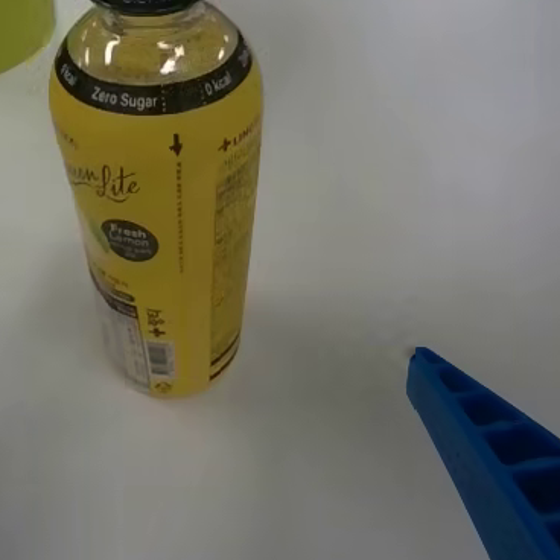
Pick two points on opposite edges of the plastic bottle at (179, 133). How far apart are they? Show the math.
Physical span ≈ 5.7 cm
Edges: (57, 133), (260, 133)
Span in the image = 260 - 57 = 203 px
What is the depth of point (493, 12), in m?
0.49
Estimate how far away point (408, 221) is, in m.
0.34
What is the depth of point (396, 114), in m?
0.40
